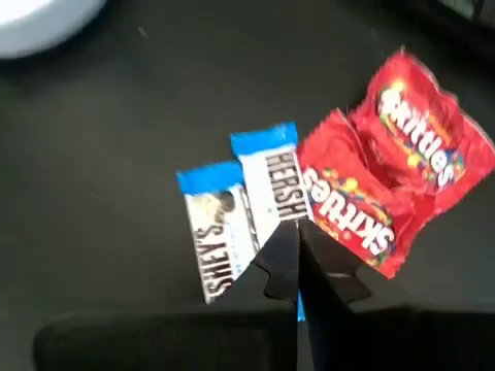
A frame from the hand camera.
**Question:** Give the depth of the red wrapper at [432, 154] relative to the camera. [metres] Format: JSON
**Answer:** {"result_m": 0.164}

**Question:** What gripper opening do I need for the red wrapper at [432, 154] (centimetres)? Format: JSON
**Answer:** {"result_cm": 7.4}

